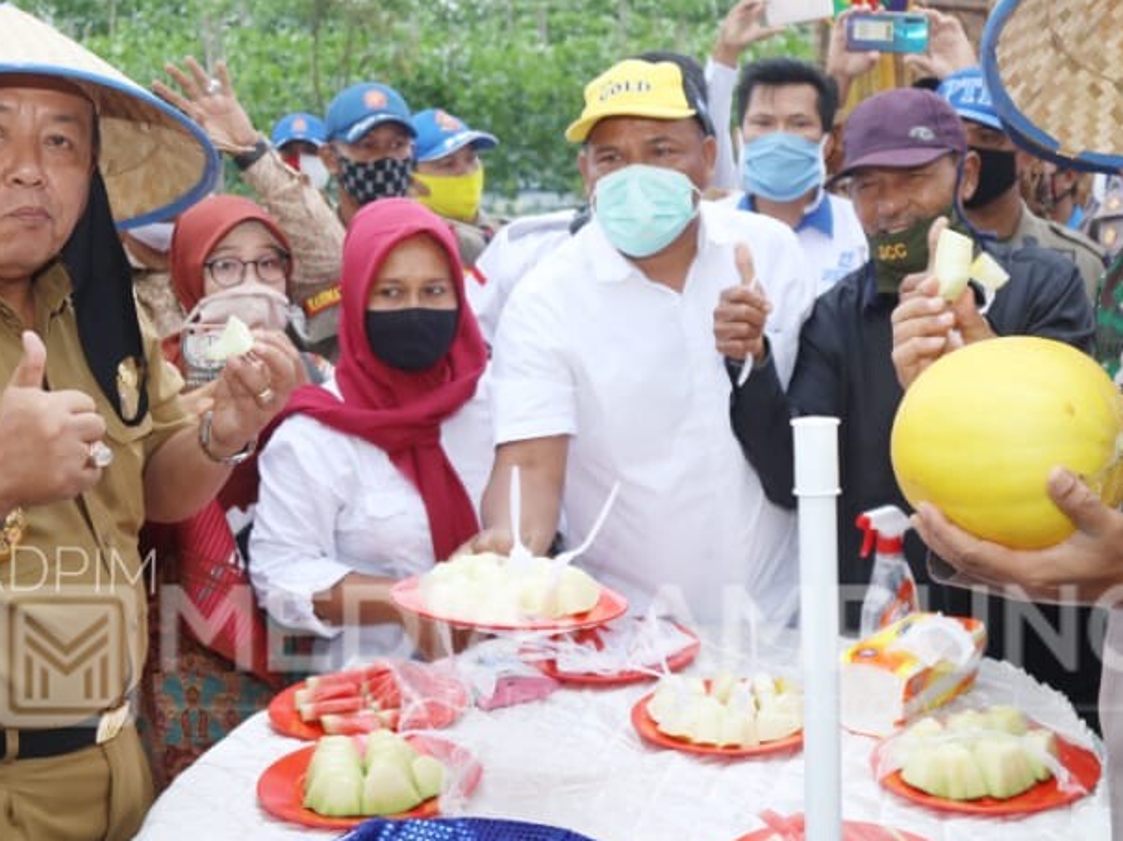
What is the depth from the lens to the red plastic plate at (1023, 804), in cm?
248.4
